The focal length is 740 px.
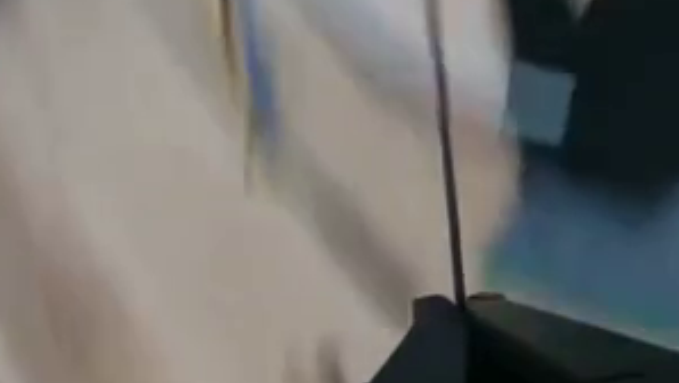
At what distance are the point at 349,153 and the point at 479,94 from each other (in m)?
0.064

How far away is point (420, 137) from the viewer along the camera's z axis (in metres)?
0.318

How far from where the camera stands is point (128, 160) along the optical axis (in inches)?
15.41

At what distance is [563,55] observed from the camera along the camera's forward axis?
299 millimetres

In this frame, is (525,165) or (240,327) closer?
(525,165)

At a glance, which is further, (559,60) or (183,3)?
(183,3)

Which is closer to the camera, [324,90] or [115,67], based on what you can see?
[324,90]

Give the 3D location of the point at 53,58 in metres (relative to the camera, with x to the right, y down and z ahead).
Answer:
(-0.167, -0.078, 0.445)

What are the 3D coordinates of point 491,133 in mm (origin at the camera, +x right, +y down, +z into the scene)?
(63, -24, 303)

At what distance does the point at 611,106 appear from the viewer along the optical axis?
28.1 centimetres

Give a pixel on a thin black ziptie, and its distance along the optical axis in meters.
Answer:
(436, 53), 0.328 meters

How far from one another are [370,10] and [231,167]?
0.101 m

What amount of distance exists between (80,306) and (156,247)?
1.96 inches

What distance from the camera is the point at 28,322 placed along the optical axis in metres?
0.386

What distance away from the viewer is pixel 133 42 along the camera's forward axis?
16.52 inches

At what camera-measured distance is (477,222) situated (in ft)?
0.962

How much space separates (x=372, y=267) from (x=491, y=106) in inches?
3.32

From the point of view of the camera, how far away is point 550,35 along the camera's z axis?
12.00 inches
